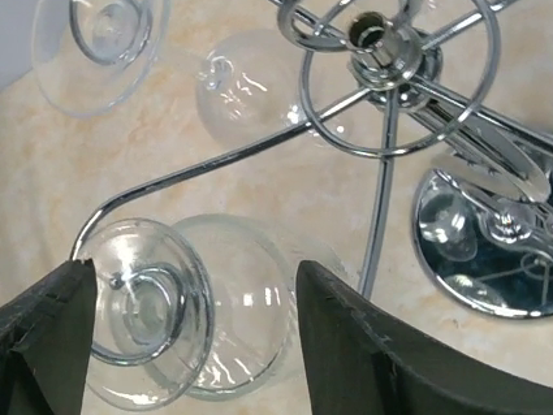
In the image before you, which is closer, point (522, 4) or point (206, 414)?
point (522, 4)

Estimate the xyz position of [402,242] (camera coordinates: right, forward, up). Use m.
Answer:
(0.102, 0.481, -0.029)

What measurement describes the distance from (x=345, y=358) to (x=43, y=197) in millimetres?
673

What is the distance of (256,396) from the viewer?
1.697 ft

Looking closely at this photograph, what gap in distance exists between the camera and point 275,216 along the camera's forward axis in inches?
21.19

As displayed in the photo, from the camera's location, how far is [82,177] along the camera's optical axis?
2.189ft

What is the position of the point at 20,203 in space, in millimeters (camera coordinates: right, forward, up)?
(-343, 716, 5)

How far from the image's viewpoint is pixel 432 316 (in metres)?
0.461

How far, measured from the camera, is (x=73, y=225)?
66.2cm

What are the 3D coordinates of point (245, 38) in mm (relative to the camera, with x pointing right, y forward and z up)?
(-34, 588, 178)

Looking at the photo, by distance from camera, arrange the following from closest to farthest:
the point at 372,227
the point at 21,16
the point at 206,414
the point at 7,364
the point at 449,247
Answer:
the point at 7,364 → the point at 449,247 → the point at 372,227 → the point at 206,414 → the point at 21,16

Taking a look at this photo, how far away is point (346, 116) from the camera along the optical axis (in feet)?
1.708

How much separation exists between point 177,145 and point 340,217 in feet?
0.676

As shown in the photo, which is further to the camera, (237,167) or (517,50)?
(237,167)

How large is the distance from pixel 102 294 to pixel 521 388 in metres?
0.126

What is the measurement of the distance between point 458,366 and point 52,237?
0.664 meters

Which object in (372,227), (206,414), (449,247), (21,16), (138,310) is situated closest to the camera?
(138,310)

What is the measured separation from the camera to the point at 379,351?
0.291 ft

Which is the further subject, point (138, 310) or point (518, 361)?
point (518, 361)

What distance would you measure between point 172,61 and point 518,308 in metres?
0.424

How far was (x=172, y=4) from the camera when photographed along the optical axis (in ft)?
2.113

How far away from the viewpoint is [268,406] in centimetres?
51.0

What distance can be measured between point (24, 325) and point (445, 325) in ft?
1.340
